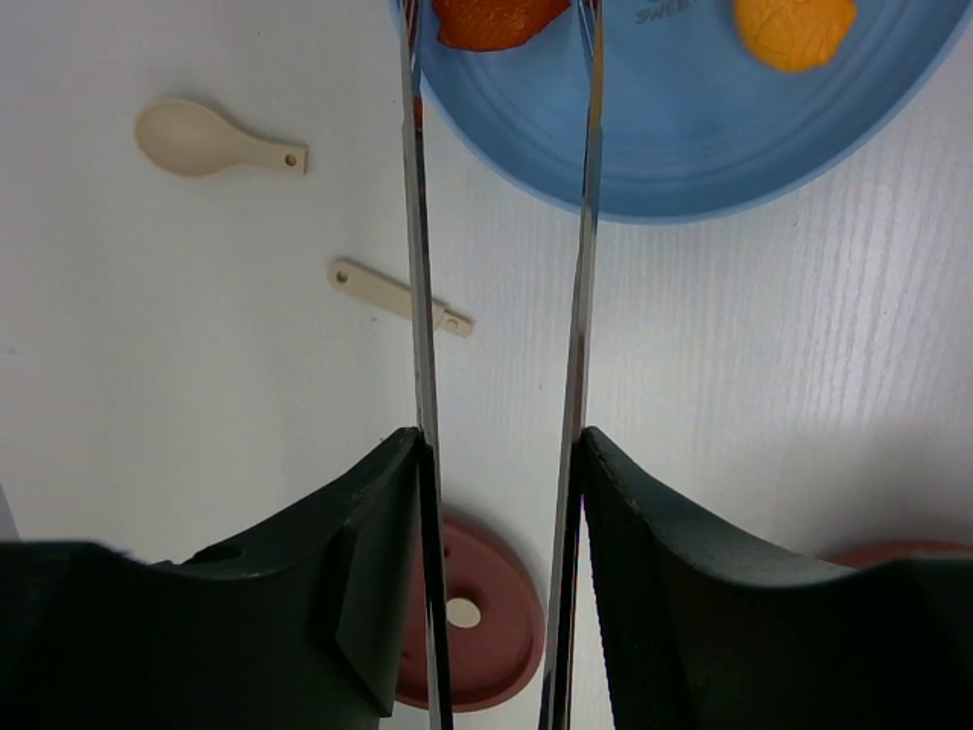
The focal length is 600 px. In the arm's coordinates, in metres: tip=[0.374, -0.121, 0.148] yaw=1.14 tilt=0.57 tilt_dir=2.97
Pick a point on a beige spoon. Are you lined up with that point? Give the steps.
Beige spoon: pixel (180, 133)
Where the gripper would land: (549, 317)
Gap right in the picture ≈ -0.164 m
Gap up in the picture ≈ 0.082 m
Picture right, in the arm's axes = (cos(yaw), sin(yaw)) = (cos(1.14), sin(1.14)) = (0.418, 0.909)
Picture up, in the arm's axes = (-sin(yaw), cos(yaw)) = (-0.909, 0.418)
Move = gap right * picture right + gap up * picture up = -0.164 * (0.418, 0.909) + 0.082 * (-0.909, 0.418) = (-0.143, -0.115) m
New position = tip + move = (0.374, -0.121) + (-0.143, -0.115) = (0.231, -0.236) m
Distance to move = sqrt((-0.143)^2 + (-0.115)^2) = 0.184 m
Lined up (within 0.02 m)? 0.184 >= 0.02, so no
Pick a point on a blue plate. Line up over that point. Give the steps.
Blue plate: pixel (715, 133)
Where the gripper would land: (549, 317)
Gap right in the picture ≈ 0.063 m
Gap up in the picture ≈ 0.078 m
Picture right, in the arm's axes = (cos(yaw), sin(yaw)) = (cos(1.14), sin(1.14)) = (0.418, 0.909)
Picture up, in the arm's axes = (-sin(yaw), cos(yaw)) = (-0.909, 0.418)
Move = gap right * picture right + gap up * picture up = 0.063 * (0.418, 0.909) + 0.078 * (-0.909, 0.418) = (-0.045, 0.090) m
New position = tip + move = (0.374, -0.121) + (-0.045, 0.090) = (0.329, -0.031) m
Distance to move = sqrt((-0.045)^2 + 0.090^2) = 0.101 m
Lined up to begin with (within 0.02 m)? 0.101 >= 0.02, so no
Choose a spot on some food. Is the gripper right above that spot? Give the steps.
Food: pixel (795, 37)
Where the gripper would land: (549, 317)
Gap right in the picture ≈ 0.084 m
Gap up in the picture ≈ 0.107 m
Picture right, in the arm's axes = (cos(yaw), sin(yaw)) = (cos(1.14), sin(1.14)) = (0.418, 0.909)
Picture up, in the arm's axes = (-sin(yaw), cos(yaw)) = (-0.909, 0.418)
Move = gap right * picture right + gap up * picture up = 0.084 * (0.418, 0.909) + 0.107 * (-0.909, 0.418) = (-0.062, 0.121) m
New position = tip + move = (0.374, -0.121) + (-0.062, 0.121) = (0.312, 0.000) m
Distance to move = sqrt((-0.062)^2 + 0.121^2) = 0.136 m
Lined up (within 0.02 m)? 0.136 >= 0.02, so no
